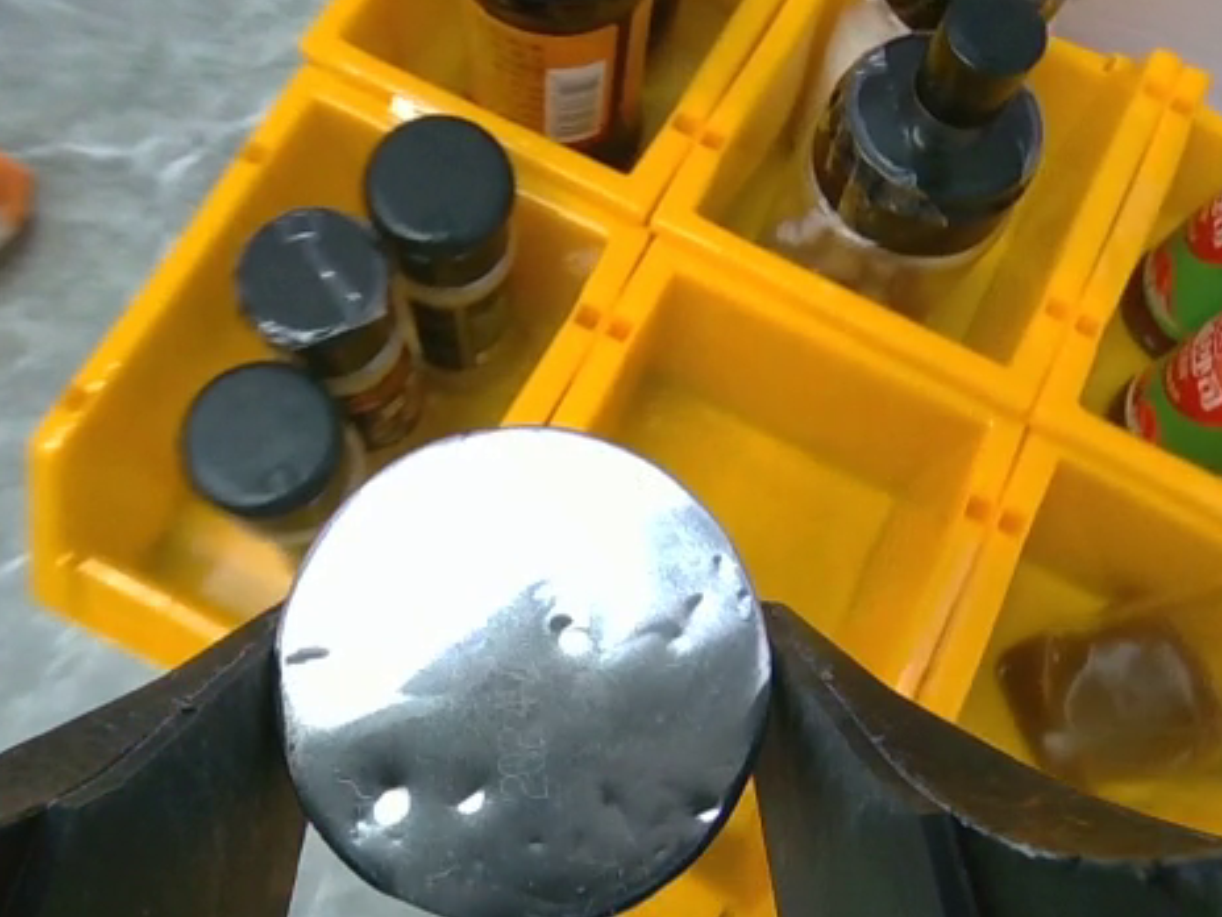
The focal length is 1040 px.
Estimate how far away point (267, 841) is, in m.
0.12
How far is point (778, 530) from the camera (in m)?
0.36
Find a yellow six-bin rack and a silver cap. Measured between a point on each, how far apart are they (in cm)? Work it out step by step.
Yellow six-bin rack: at (928, 488), depth ~ 32.2 cm
Silver cap: at (525, 660), depth ~ 11.3 cm
Offset in the image plane ~ 11.8 cm
Depth offset = 32.2 - 11.3 = 20.9 cm
Straight-line distance = sqrt(offset in the image plane**2 + depth offset**2) = sqrt(11.8**2 + 20.9**2) = 24.0 cm
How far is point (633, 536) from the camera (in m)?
0.12
